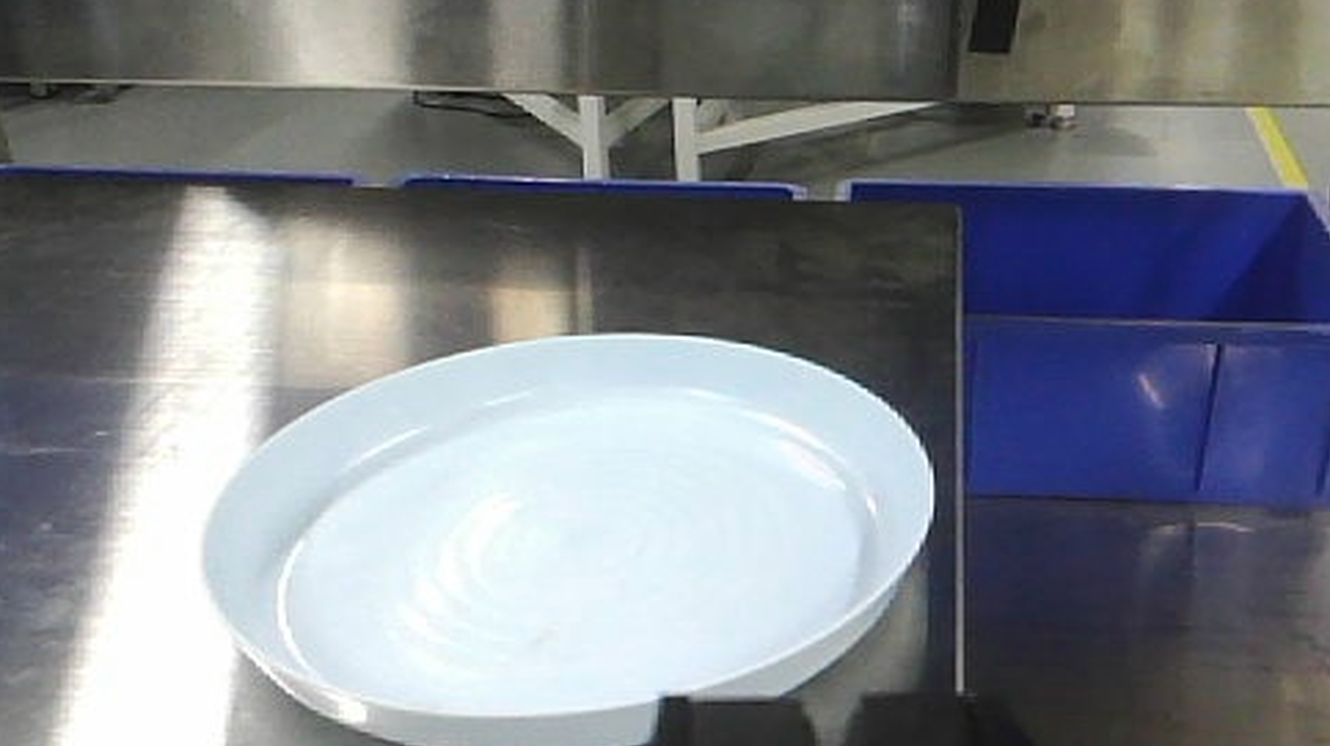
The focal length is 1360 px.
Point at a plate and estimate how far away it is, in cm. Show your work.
Position in the image: (502, 549)
Edge pixels: (205, 546), (918, 546)
Span in the image = 918 - 205 = 713 px
Physical span ≈ 17.5 cm
Depth = focal length × physical span / span in the image = 1360 × 17.5 / 713 = 33.4 cm
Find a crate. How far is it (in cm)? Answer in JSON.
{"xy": [1168, 342], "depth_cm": 105.3}
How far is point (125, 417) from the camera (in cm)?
43.3
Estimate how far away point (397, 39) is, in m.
0.593
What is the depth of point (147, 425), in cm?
42.8
